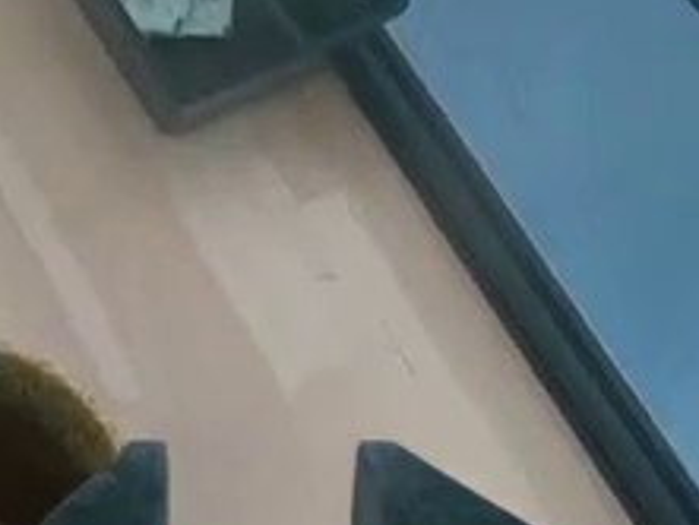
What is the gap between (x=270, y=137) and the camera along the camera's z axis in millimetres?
439

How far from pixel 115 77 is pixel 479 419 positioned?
20.4 centimetres

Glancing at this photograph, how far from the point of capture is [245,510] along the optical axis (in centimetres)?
36.9

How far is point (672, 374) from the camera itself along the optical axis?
5.045 ft

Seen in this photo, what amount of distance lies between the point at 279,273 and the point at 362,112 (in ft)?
0.294

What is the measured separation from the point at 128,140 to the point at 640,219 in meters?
1.328

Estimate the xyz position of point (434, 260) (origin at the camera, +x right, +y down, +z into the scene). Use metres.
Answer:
(0.033, 0.000, 0.441)

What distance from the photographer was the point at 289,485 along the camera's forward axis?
0.379 meters

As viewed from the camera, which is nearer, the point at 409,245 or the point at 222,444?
the point at 222,444

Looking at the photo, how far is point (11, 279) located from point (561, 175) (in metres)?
1.327

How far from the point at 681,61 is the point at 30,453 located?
1702mm

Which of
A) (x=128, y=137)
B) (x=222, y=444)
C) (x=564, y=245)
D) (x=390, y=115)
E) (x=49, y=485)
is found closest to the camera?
(x=49, y=485)

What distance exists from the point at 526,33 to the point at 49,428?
156.0cm

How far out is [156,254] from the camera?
1.307ft

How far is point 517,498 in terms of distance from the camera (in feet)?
1.342

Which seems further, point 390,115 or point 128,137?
point 390,115

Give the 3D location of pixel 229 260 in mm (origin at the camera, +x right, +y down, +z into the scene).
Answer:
(-49, -1, 408)

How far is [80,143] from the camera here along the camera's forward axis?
16.03 inches

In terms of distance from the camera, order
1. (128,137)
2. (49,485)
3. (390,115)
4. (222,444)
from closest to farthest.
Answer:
(49,485)
(222,444)
(128,137)
(390,115)

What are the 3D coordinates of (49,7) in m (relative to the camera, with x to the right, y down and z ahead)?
(-0.129, -0.110, 0.429)

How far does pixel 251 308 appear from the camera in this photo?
40.3 centimetres

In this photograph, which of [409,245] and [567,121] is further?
[567,121]

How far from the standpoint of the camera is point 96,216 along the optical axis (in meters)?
0.397
